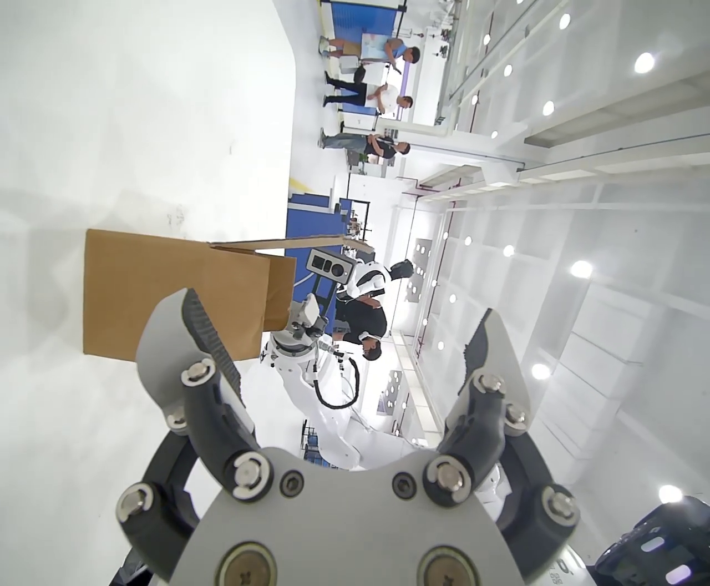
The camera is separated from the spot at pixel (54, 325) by 6 in.
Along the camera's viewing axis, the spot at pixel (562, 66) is 148 in out.
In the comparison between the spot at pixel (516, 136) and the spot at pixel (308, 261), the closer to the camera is the spot at pixel (308, 261).
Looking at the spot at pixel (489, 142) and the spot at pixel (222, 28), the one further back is the spot at pixel (489, 142).
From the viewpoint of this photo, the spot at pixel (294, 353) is 15 in away.
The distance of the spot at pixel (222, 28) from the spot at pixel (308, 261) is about 10 in.
